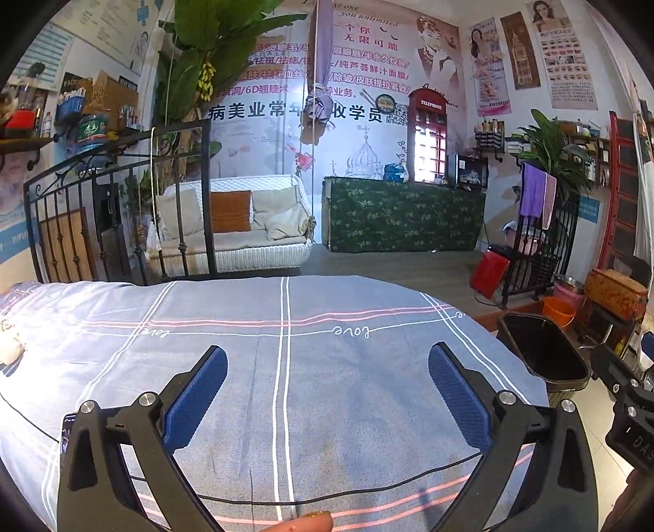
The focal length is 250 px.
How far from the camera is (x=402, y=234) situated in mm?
2476

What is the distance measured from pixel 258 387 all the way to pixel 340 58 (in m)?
3.119

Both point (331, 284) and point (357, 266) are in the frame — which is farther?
point (357, 266)

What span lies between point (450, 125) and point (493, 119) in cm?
59.9

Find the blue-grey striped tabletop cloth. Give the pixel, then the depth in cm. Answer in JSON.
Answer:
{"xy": [327, 368], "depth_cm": 34.0}

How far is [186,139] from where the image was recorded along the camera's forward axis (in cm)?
171.3

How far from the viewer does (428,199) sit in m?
2.420

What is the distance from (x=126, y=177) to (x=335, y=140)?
2.228 meters

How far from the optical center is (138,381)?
0.257 meters

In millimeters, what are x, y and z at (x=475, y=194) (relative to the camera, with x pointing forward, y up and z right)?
(2492, 945, 1749)

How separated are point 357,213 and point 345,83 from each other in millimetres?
1534

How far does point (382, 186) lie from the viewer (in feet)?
7.550

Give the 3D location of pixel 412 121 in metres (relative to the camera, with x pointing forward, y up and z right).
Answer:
(2.416, 1.793, 0.986)

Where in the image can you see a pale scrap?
(10, 348)

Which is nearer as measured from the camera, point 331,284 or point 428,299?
point 428,299

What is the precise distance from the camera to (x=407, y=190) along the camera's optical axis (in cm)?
235.2

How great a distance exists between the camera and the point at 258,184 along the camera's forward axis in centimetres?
181.1

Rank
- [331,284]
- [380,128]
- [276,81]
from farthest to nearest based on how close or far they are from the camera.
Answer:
[380,128], [276,81], [331,284]

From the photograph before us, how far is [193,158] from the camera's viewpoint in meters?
2.054
